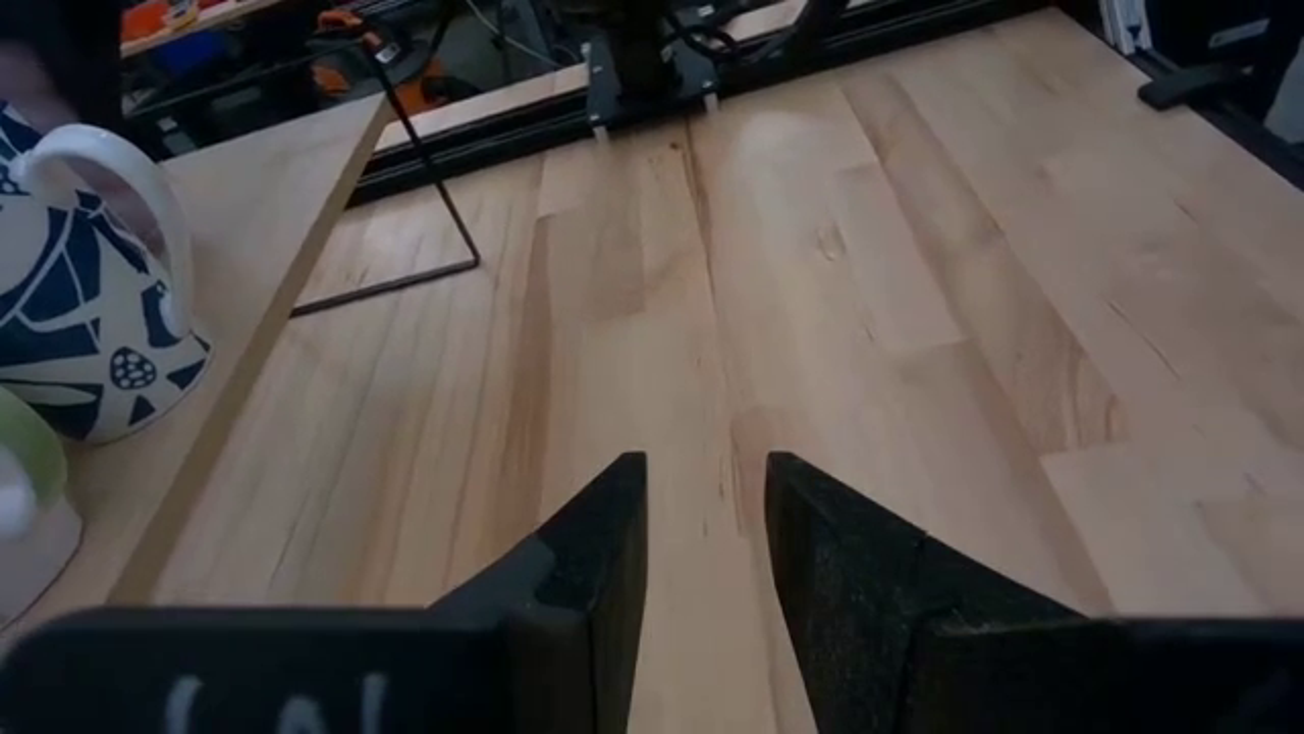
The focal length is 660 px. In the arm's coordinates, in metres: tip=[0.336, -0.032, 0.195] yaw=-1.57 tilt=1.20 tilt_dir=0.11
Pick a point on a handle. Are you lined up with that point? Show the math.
Handle: pixel (74, 141)
Going straight down, the gripper lands: below the picture
Error right in the picture ≈ -0.188 m
Error up in the picture ≈ 0.135 m
Picture right, in the arm's axes = (cos(yaw), sin(yaw)) = (cos(-1.57), sin(-1.57)) = (0.001, -1.000)
Picture up, in the arm's axes = (-sin(yaw), cos(yaw)) = (1.000, 0.001)
Move = error right · picture right + error up · picture up = -0.188 · (0.001, -1.000) + 0.135 · (1.000, 0.001) = (0.135, 0.188) m
New position = tip + move = (0.336, -0.032) + (0.135, 0.188) = (0.471, 0.156) m
Distance to move = √(0.135² + 0.188²) = 0.231 m
Lined up (within 0.02 m)? 0.231 ≥ 0.02, so no
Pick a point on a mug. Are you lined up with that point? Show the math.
Mug: pixel (106, 355)
Going straight down, the gripper lands: below the picture
Error right in the picture ≈ -0.219 m
Error up in the picture ≈ 0.110 m
Picture right, in the arm's axes = (cos(yaw), sin(yaw)) = (cos(-1.57), sin(-1.57)) = (0.001, -1.000)
Picture up, in the arm's axes = (-sin(yaw), cos(yaw)) = (1.000, 0.001)
Move = error right · picture right + error up · picture up = -0.219 · (0.001, -1.000) + 0.110 · (1.000, 0.001) = (0.110, 0.219) m
New position = tip + move = (0.336, -0.032) + (0.110, 0.219) = (0.446, 0.187) m
Distance to move = √(0.110² + 0.219²) = 0.245 m
Lined up (within 0.02 m)? 0.245 ≥ 0.02, so no
